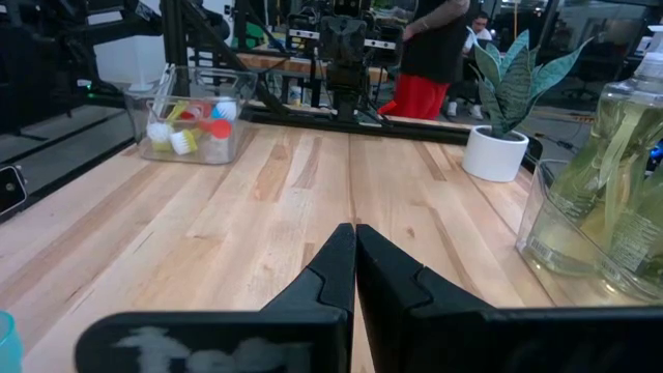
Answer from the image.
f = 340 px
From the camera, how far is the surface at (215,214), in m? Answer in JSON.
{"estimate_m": 0.41}
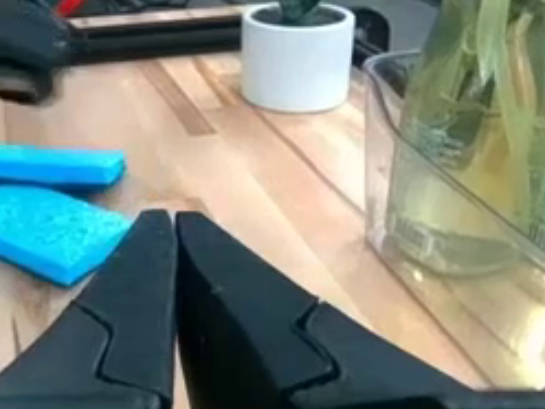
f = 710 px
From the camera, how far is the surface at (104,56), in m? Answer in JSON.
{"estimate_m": 0.72}
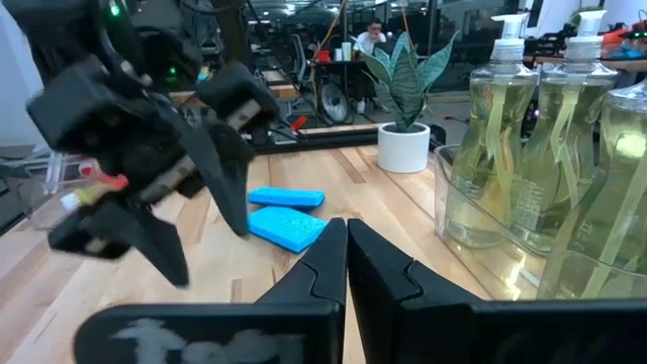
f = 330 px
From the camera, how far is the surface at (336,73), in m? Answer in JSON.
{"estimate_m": 3.94}
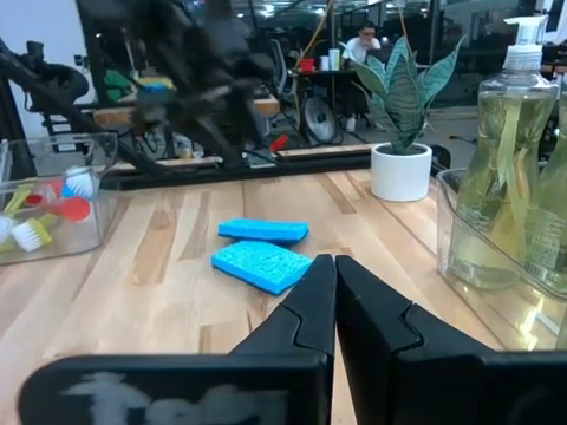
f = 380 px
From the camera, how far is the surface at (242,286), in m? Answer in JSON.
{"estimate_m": 0.41}
